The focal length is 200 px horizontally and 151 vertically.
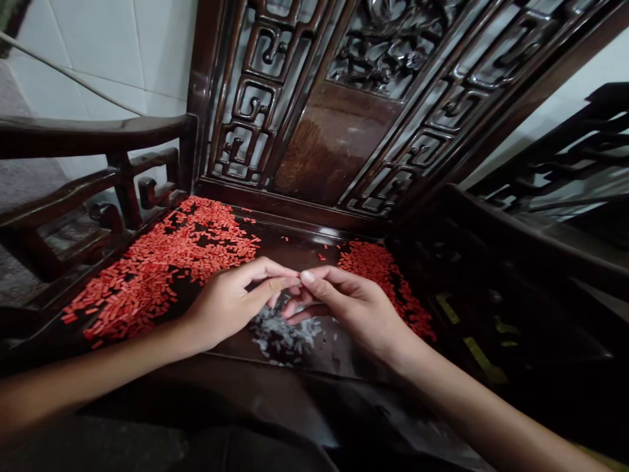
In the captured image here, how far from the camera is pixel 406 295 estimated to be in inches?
18.63

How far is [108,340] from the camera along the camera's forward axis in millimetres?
182

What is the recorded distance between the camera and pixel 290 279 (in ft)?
0.720

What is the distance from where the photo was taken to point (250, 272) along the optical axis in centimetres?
19.5

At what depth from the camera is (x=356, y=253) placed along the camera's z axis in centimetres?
54.0

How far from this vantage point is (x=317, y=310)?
0.844 ft

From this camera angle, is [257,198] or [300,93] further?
[257,198]

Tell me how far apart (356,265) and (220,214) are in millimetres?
353

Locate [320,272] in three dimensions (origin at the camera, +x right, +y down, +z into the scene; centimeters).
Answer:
(0.5, 5.5, 23.9)

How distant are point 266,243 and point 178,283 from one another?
209 mm

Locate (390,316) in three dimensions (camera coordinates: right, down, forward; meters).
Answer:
(0.067, 0.099, 0.215)

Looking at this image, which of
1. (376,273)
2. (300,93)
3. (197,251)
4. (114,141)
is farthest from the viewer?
(376,273)

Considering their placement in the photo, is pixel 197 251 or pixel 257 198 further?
pixel 257 198

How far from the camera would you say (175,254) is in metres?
0.310

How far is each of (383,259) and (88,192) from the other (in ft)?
1.867

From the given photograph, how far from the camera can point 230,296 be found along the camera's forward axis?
18.3 cm

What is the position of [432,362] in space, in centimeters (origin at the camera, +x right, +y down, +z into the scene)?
(9.2, 13.7, 19.7)

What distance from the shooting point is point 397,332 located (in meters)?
0.205

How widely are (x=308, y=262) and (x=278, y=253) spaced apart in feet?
0.223

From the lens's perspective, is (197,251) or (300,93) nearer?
(197,251)

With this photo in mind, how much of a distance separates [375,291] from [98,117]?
2.406 ft

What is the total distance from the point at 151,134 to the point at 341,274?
0.333 meters

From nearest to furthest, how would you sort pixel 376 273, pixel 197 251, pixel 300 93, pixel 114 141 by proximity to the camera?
pixel 114 141, pixel 197 251, pixel 300 93, pixel 376 273
